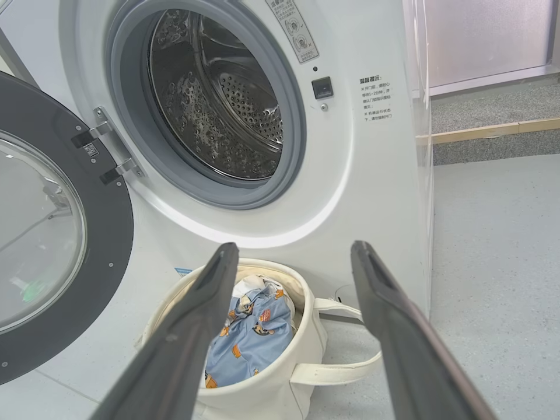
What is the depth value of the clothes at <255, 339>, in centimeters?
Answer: 41.9 cm
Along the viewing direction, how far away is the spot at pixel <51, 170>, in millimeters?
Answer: 445 mm
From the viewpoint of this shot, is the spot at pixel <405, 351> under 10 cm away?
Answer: Yes
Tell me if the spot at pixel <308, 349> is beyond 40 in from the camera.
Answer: No
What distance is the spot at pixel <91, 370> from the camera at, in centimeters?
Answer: 73.6 cm
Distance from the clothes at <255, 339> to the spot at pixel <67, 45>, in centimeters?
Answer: 52.1 cm
